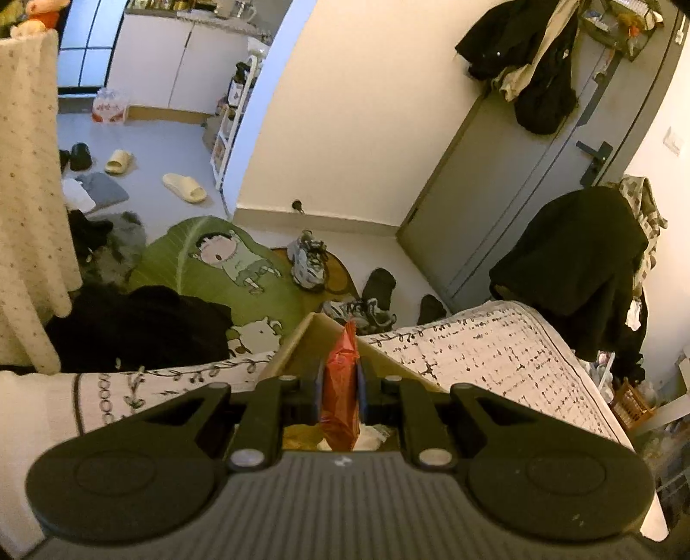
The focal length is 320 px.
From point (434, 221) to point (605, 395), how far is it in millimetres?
1167

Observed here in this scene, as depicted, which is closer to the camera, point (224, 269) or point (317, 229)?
point (224, 269)

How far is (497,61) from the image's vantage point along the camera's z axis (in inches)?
35.04

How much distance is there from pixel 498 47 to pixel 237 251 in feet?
4.055

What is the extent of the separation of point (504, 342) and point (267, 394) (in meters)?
0.537

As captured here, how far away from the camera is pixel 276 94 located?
0.930 m

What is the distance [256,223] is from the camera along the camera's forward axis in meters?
1.269

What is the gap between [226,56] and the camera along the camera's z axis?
1593 mm

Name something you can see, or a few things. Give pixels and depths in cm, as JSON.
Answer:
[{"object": "red pack", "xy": [341, 387], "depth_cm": 12.0}]

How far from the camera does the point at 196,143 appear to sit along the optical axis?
5.218 ft

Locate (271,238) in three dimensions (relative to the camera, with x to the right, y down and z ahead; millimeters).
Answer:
(-281, -194, 1245)

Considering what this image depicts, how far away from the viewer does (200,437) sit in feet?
0.211

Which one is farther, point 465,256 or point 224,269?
point 465,256

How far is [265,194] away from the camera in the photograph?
1218mm

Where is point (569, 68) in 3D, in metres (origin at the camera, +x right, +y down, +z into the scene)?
(0.918, -0.884, 0.815)

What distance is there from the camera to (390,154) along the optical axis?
1.328 m

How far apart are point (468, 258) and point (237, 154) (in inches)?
43.09

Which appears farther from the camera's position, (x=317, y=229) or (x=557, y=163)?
(x=317, y=229)
